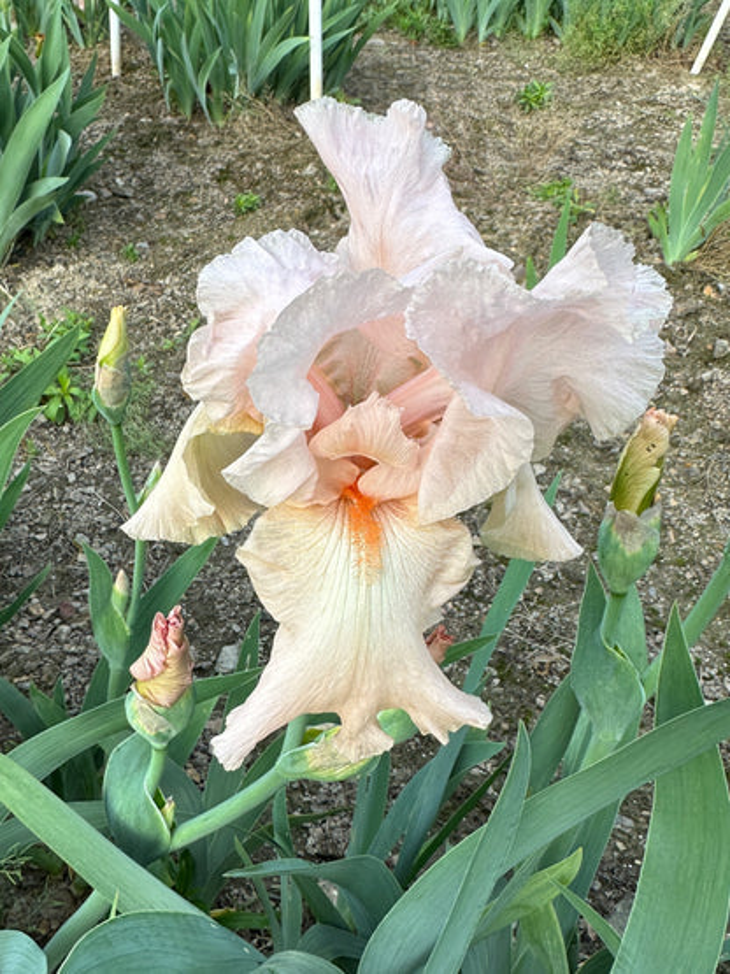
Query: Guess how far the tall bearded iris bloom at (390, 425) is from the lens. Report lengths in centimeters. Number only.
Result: 39.6
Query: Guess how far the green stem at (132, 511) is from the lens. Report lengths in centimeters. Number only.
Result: 49.4
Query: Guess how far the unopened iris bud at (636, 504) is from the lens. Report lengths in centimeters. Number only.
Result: 41.9
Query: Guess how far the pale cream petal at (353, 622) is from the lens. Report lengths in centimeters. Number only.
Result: 38.8
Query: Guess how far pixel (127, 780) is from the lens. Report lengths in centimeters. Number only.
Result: 45.2
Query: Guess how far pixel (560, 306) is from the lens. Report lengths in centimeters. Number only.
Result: 37.5
